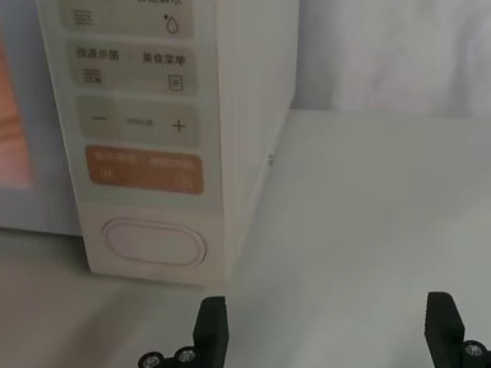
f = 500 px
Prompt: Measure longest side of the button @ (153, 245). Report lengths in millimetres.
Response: 56 mm

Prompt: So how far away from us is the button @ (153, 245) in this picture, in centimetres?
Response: 26.8 cm

